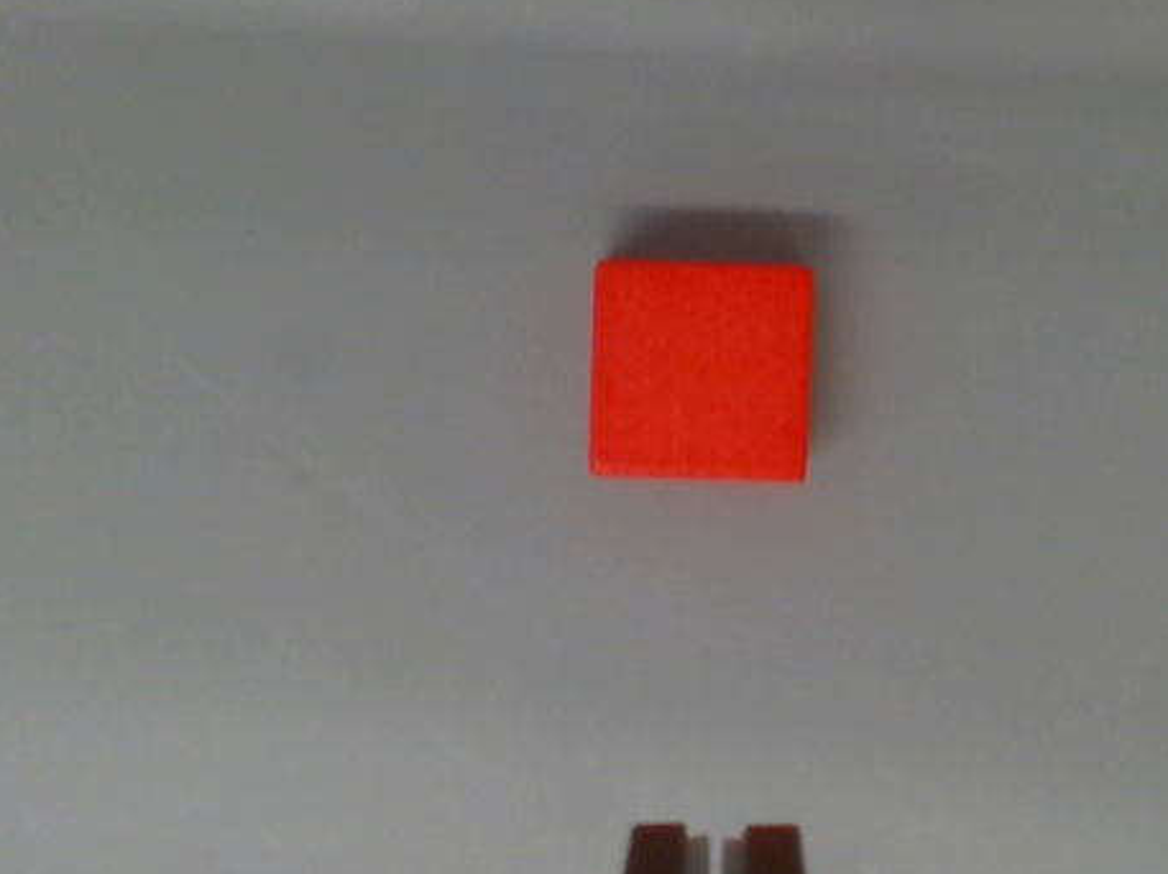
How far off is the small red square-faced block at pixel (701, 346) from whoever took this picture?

It's roughly 0.316 metres from the lens.

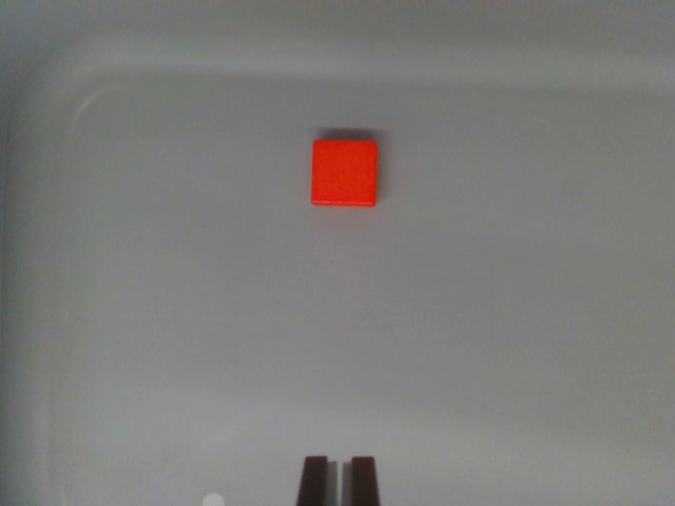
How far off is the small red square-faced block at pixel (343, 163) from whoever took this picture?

It's roughly 0.439 metres from the lens.

